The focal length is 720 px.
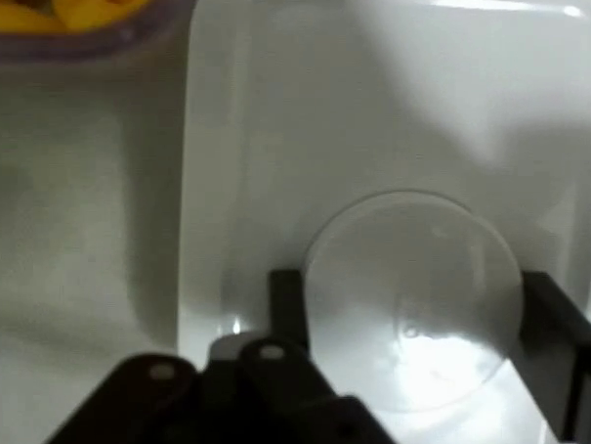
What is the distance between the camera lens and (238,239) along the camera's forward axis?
166mm

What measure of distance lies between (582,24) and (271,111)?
0.070 meters

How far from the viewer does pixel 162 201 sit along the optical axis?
0.838ft

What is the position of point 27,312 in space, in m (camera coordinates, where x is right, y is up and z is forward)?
(-0.096, -0.032, 0.255)

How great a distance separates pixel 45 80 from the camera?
0.245 m

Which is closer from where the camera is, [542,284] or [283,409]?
[283,409]

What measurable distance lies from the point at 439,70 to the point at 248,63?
0.042 metres

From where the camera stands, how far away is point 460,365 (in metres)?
0.164

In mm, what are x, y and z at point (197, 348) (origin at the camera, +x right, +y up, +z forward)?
(-23, -30, 168)

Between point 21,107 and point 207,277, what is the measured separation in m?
0.121

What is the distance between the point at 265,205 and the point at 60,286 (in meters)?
0.123

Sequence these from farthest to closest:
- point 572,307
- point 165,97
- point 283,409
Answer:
point 165,97, point 572,307, point 283,409

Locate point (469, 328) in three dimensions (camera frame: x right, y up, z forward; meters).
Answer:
(0.039, -0.024, 0.162)

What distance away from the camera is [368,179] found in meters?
0.163

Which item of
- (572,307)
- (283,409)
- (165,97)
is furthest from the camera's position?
(165,97)

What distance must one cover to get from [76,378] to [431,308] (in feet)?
0.504

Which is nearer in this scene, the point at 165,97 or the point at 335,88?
the point at 335,88

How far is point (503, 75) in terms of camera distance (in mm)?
159

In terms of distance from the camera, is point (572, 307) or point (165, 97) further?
point (165, 97)

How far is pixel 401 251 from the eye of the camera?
0.522ft

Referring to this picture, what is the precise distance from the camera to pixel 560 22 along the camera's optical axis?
0.157 m

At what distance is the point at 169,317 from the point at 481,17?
158 mm

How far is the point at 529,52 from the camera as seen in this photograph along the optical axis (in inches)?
6.21
